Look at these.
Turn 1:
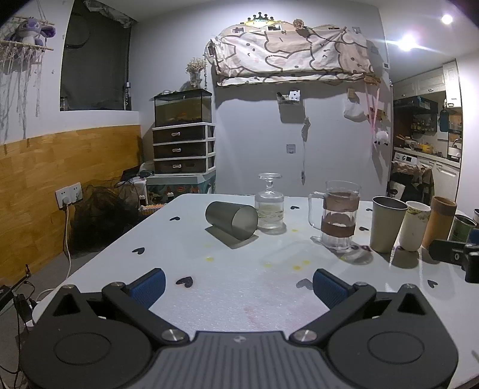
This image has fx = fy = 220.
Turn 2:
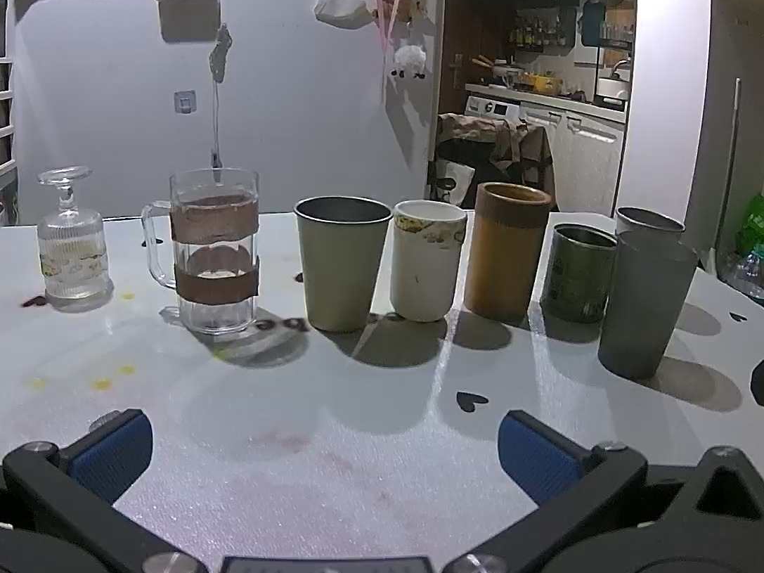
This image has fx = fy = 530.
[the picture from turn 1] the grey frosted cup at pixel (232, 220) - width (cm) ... 6.7
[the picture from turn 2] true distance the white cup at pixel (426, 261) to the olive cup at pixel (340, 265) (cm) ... 7.6
